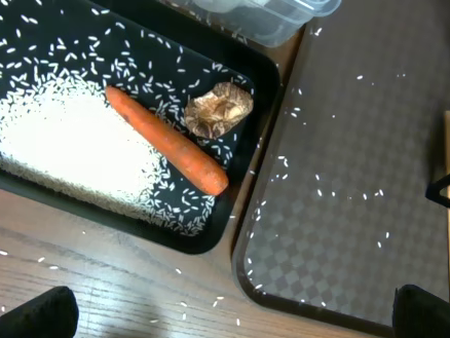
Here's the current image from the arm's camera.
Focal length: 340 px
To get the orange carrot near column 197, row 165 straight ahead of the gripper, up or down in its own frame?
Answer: down
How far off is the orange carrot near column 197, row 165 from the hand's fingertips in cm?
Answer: 21 cm
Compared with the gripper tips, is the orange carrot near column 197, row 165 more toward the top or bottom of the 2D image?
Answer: top
